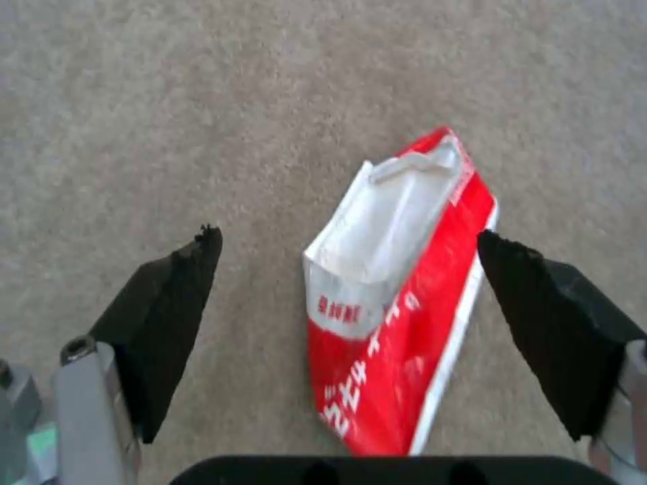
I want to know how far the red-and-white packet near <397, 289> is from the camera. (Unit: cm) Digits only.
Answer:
18
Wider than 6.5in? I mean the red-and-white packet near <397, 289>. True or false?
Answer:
False.
